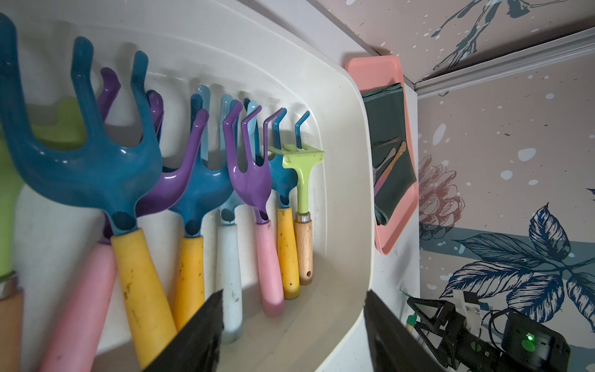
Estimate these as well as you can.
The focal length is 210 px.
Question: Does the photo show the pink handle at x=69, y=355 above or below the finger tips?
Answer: below

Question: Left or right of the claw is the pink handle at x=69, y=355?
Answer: left

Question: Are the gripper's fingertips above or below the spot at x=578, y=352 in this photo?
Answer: above

